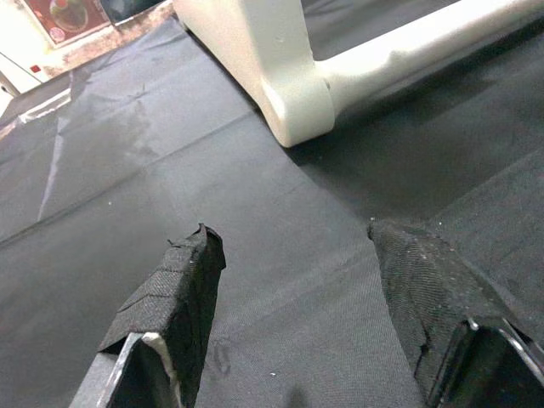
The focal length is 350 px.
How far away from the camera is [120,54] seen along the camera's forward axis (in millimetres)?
673

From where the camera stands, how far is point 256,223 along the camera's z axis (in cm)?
22.7

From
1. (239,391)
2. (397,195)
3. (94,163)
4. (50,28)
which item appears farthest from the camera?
(50,28)

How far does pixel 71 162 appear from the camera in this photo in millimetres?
394

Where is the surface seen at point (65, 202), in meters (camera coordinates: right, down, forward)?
(-0.202, -0.001, 0.331)

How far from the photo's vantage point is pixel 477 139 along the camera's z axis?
0.712 ft

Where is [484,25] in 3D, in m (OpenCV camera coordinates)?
(0.152, -0.129, 0.246)

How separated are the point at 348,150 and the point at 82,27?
3.436ft

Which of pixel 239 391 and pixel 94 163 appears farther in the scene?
pixel 94 163

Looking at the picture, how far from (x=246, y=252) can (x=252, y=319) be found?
4.5 centimetres

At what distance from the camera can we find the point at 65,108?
553mm

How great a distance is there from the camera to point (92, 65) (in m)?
0.689

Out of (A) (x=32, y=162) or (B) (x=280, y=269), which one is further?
(A) (x=32, y=162)

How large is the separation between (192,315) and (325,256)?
0.419 ft

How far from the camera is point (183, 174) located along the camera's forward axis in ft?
0.978

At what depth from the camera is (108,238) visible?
0.884ft

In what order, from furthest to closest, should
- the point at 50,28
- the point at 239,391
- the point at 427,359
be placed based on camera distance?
the point at 50,28
the point at 239,391
the point at 427,359

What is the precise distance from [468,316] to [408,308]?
0.020 meters

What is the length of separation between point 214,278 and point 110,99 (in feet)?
1.665

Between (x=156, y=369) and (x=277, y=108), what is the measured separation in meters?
0.189

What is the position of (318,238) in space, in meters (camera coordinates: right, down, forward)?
(0.026, 0.021, 0.203)

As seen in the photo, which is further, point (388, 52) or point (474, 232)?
point (388, 52)

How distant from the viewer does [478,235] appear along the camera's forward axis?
6.68 inches
